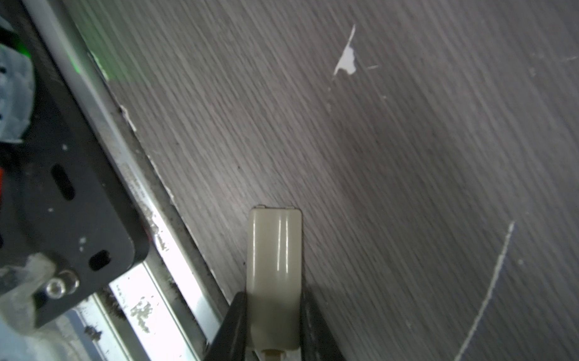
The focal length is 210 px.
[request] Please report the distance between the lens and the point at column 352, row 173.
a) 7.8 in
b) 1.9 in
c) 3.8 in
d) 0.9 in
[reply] c
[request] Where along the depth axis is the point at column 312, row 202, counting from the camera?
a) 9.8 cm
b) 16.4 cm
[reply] a
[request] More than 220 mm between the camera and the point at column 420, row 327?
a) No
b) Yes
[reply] a
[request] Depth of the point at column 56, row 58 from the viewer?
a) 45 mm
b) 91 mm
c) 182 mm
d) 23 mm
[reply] b
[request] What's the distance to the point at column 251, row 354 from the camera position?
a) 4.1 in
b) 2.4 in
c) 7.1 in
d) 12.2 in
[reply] b
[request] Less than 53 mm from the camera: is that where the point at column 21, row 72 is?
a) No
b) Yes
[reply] a
